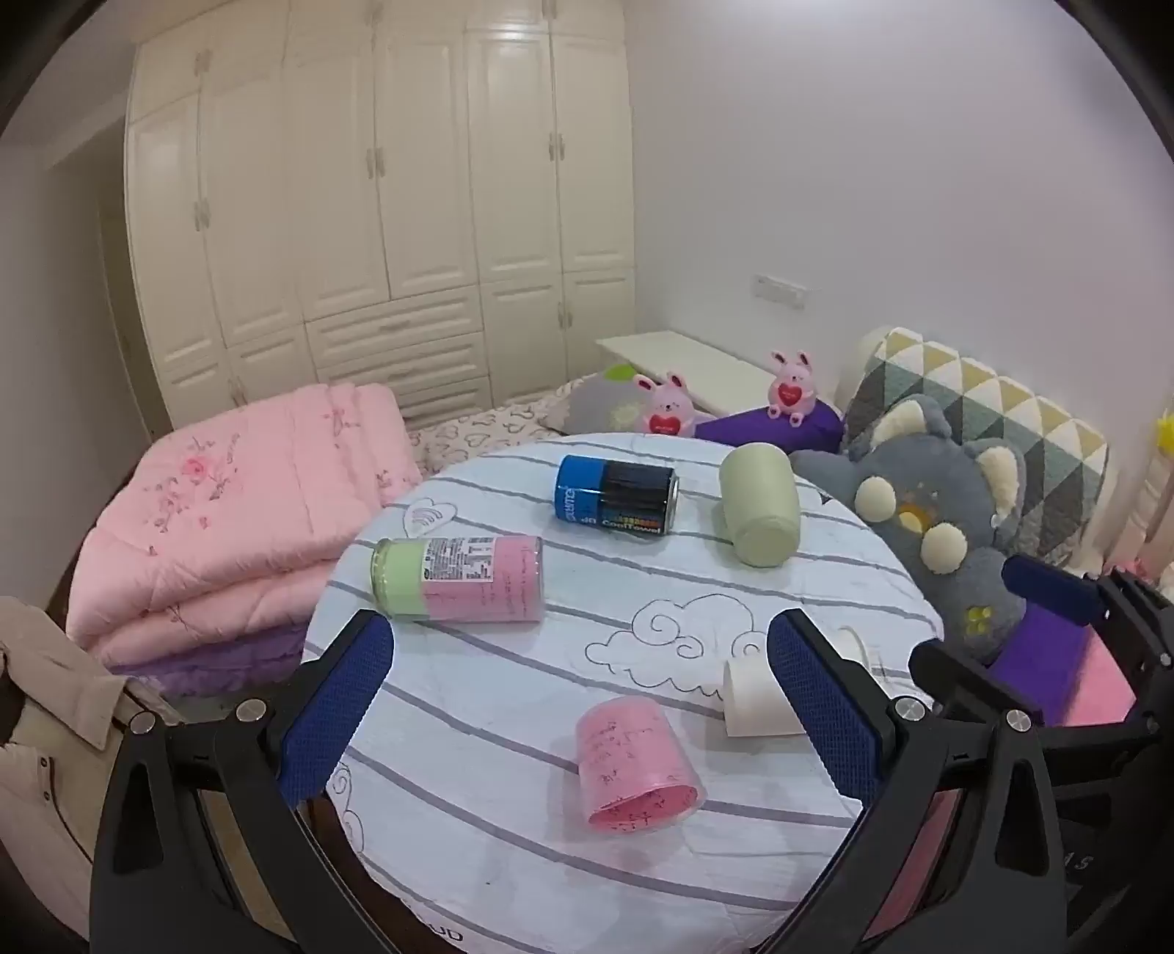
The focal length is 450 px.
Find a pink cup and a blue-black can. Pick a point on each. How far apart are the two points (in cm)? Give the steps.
Pink cup: pixel (637, 780), depth ≈ 17.7 cm
Blue-black can: pixel (617, 494), depth ≈ 40.6 cm
Difference across the image ≈ 12.8 cm
Depth difference = 40.6 - 17.7 = 22.9 cm
Straight-line distance = √(difference across the image² + depth difference²) = √(12.8² + 22.9²) = 26.2 cm
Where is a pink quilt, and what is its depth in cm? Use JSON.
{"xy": [226, 534], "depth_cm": 67.4}
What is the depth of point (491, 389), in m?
2.092
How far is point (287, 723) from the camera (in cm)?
6.1
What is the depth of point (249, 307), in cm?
142.1
